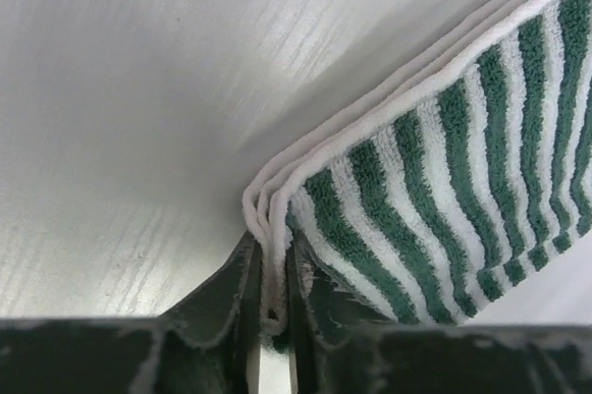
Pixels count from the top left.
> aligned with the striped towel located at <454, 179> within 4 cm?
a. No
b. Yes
a.
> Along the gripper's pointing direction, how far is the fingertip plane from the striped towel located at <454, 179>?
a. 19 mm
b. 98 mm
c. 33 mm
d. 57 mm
c.
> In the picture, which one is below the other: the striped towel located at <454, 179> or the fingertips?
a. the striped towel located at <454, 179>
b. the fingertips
b.
